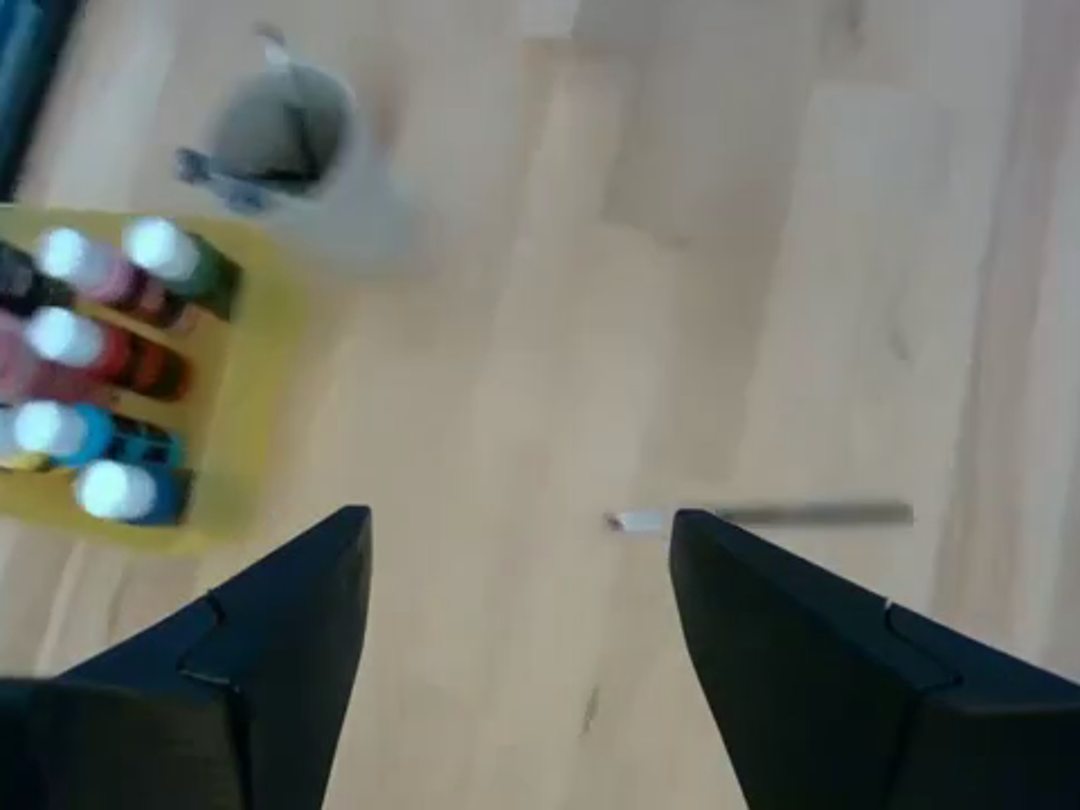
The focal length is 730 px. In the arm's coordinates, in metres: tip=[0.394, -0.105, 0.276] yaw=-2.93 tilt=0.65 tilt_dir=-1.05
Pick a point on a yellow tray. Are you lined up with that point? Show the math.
Yellow tray: pixel (237, 352)
Where the gripper would land if lowered straight down: (594, 589)
Error right in the picture: about -0.192 m
Error up in the picture: about 0.130 m
Picture right, in the arm's axes = (cos(yaw), sin(yaw)) = (cos(-2.93), sin(-2.93)) = (-0.978, -0.210)
Picture up, in the arm's axes = (-sin(yaw), cos(yaw)) = (0.210, -0.978)
Move = error right * picture right + error up * picture up = -0.192 * (-0.978, -0.210) + 0.130 * (0.210, -0.978) = (0.215, -0.087) m
Goal = tip + move = (0.394, -0.105) + (0.215, -0.087) = (0.609, -0.192) m
Distance to move = sqrt(0.215^2 + (-0.087)^2) = 0.232 m
Lined up (within 0.02 m)? 0.232 >= 0.02, so no
